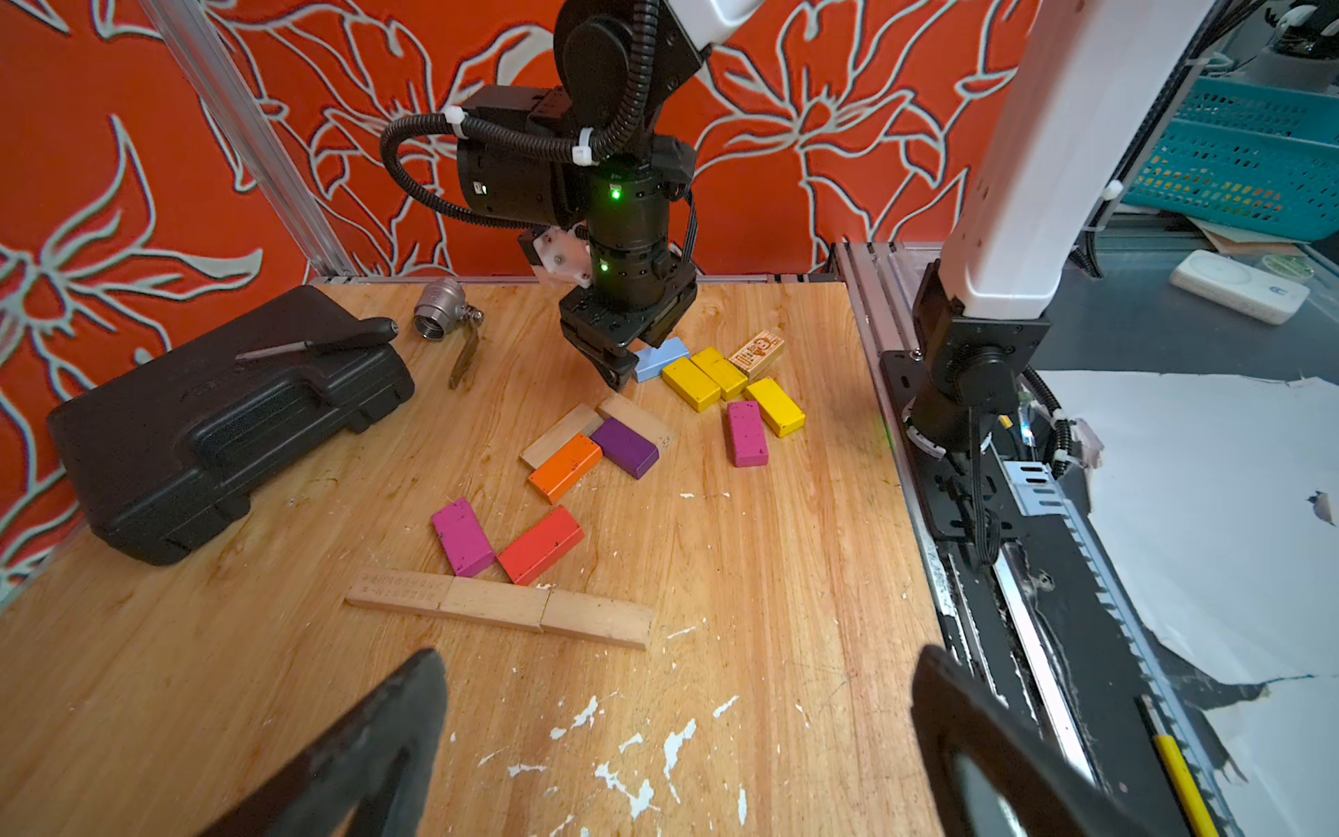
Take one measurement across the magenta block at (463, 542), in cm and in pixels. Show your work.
True size ≈ 6.2 cm
Edges: (445, 507), (480, 573)
Size in pixels = √((480 - 445)² + (573 - 507)²) = 75 px
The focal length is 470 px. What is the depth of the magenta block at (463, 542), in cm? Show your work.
Distance from the camera = focal length · true size / size in pixels = 470 · 6.2 / 75 = 38.9 cm
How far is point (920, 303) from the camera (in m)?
0.359
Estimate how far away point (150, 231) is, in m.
0.491
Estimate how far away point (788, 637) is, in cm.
32.6
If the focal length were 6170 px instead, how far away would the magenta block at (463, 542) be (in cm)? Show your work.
Distance from the camera = focal length · true size / size in pixels = 6170 · 6.2 / 75 = 510.1 cm
